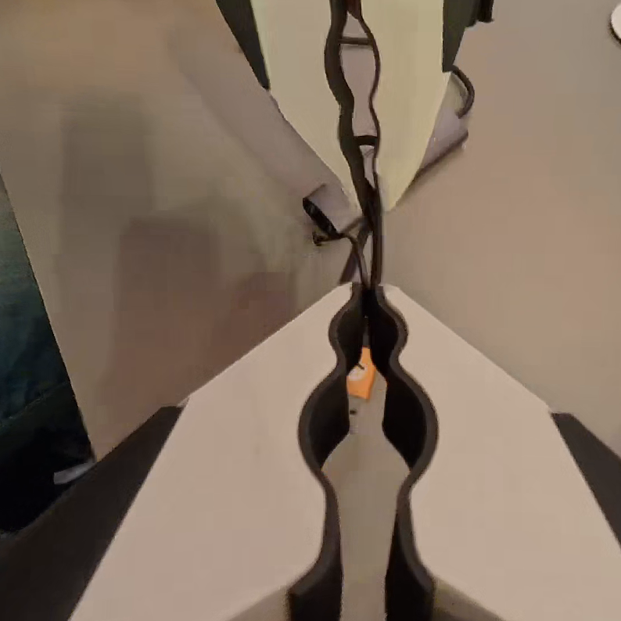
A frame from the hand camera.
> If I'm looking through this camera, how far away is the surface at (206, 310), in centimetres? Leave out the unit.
33.2
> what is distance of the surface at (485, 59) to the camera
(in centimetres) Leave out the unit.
42.7
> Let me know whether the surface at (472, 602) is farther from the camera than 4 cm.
yes
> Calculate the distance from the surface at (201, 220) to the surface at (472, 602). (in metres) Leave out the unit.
0.318
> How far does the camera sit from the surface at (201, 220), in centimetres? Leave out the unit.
36.3
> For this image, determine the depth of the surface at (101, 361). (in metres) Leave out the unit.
0.319
